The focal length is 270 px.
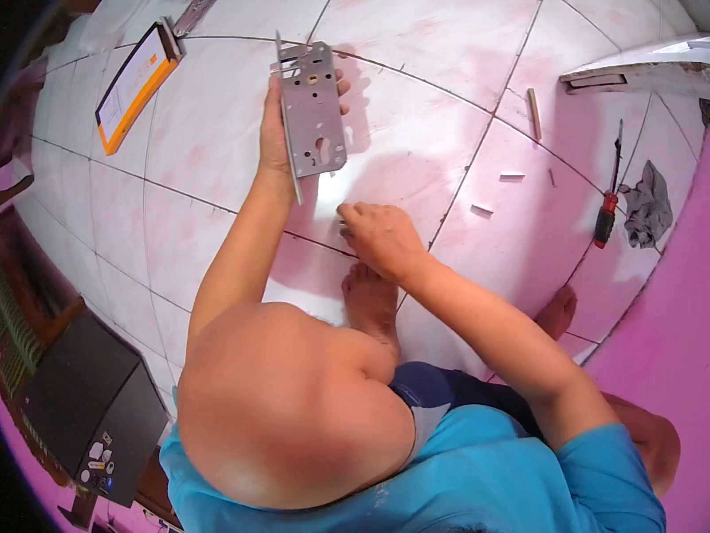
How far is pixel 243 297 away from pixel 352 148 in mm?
252

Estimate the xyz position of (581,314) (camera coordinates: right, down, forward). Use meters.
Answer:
(0.498, 0.110, 0.446)

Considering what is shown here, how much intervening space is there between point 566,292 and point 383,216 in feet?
1.35

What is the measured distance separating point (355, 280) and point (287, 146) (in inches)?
9.78

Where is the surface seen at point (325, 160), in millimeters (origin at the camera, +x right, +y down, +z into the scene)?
(-38, -126, 307)

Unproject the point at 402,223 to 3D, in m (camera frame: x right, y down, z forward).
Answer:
(0.063, -0.057, 0.358)

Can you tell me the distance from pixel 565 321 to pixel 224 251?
0.63m

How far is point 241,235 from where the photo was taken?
0.30 meters

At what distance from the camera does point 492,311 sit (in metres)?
0.29

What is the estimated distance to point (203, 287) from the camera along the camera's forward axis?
0.30 metres

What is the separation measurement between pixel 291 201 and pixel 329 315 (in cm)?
25.3

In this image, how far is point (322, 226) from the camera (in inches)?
17.52

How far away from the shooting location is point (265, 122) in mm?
281

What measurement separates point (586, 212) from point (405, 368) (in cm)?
42.6

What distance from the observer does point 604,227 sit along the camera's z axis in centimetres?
33.6

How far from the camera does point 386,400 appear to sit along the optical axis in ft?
0.58

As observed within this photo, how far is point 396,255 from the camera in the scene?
0.34 meters

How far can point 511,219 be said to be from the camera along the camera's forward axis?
387 millimetres
